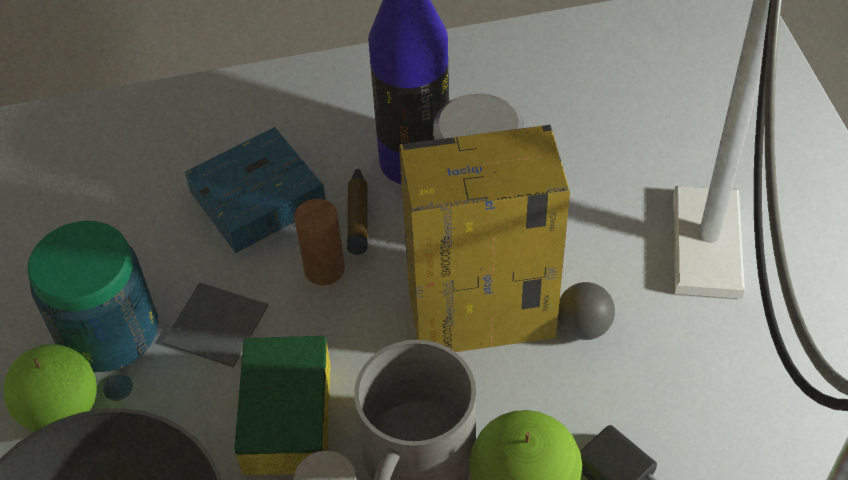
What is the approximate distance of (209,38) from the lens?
2.472 meters

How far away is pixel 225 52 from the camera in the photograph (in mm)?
2446

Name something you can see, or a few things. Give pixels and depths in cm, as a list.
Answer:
- coin (117, 387): 91.5 cm
- box (253, 188): 99.5 cm

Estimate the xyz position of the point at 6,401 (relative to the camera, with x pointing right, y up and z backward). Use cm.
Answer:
(-29.0, -11.2, -86.6)

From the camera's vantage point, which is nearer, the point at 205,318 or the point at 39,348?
the point at 39,348

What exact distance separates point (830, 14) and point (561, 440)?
1.888 metres

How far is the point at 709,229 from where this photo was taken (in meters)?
0.951

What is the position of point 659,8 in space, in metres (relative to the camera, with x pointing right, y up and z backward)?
(0.217, 0.214, -1.149)

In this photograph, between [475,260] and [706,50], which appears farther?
[706,50]

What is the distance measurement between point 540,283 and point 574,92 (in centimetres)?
27.2

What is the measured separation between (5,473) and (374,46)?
1.298 ft

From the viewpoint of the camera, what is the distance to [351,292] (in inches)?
37.94

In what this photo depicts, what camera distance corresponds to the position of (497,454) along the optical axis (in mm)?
803

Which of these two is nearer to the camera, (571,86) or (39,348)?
(39,348)

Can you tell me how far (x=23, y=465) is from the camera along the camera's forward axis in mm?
829

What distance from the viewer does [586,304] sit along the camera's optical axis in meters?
0.900

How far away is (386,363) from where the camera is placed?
0.846 metres

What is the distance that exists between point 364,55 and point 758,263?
0.496 meters
